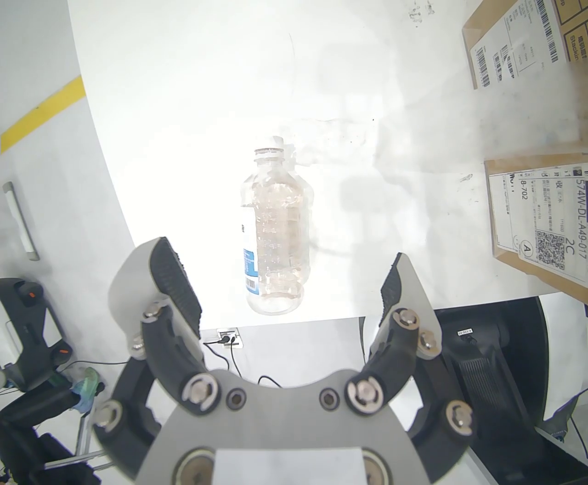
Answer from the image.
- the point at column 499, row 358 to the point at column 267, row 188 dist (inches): 32
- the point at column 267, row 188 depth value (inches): 8
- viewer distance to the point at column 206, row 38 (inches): 9
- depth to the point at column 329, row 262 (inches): 11
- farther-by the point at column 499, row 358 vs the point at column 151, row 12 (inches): 13
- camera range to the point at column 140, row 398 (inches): 3
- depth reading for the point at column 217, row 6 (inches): 9
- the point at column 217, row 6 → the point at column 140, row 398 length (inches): 14
